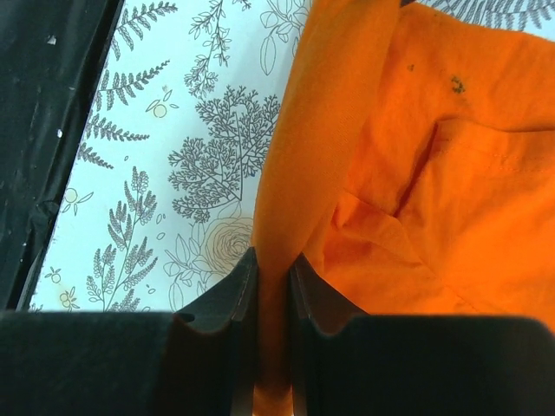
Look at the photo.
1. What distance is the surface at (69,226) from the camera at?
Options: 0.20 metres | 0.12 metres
0.20 metres
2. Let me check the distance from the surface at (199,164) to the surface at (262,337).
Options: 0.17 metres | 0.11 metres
0.11 metres
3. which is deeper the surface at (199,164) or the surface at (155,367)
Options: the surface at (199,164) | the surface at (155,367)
the surface at (199,164)
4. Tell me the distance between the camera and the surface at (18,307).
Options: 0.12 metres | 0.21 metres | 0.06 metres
0.21 metres
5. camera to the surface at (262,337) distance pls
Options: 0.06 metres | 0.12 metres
0.12 metres
